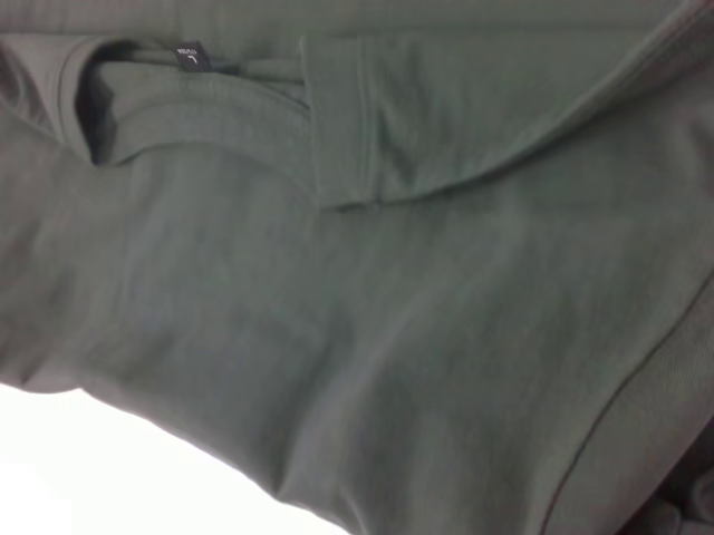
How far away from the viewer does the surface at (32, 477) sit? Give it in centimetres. approximately 36.3 cm
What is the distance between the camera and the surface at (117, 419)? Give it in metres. approximately 0.326 m
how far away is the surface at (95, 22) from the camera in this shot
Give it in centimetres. approximately 35.8 cm
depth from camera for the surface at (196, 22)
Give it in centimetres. approximately 31.9 cm
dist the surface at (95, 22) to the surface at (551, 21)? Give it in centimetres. approximately 24.5 cm
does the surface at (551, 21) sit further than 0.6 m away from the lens no
